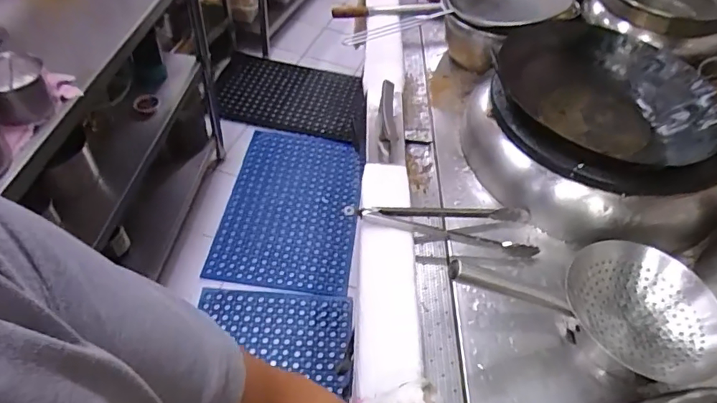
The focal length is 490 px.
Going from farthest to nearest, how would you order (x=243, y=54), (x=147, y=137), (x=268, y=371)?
(x=243, y=54) > (x=147, y=137) > (x=268, y=371)

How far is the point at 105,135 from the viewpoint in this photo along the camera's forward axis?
1.480 meters

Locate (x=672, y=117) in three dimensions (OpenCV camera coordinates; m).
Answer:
(0.661, -0.179, 1.021)

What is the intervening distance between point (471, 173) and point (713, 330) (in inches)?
19.32

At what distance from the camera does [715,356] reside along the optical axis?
2.252 feet

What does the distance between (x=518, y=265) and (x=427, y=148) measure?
341mm

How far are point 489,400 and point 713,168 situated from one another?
1.883 ft

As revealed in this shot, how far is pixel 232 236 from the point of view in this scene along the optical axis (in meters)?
1.874

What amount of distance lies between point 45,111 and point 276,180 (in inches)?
48.25

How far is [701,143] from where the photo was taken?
2.961ft

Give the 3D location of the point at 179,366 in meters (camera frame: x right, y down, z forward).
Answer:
(-0.098, 0.090, 0.276)

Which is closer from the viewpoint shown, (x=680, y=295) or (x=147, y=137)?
(x=680, y=295)

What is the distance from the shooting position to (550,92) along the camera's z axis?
107.4 centimetres

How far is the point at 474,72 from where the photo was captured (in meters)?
1.240

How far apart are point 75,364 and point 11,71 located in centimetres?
93.7

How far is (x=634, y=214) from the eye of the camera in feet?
2.854

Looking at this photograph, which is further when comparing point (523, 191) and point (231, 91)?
point (231, 91)

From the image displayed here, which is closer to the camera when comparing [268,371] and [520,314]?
[268,371]

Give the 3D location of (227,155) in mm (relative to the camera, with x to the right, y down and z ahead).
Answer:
(-585, -206, 2189)

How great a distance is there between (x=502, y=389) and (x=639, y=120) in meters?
0.652

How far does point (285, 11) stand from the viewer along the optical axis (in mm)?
2682

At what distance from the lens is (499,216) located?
0.942 meters

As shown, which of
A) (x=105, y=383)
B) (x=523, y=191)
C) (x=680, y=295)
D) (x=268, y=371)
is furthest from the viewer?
(x=523, y=191)
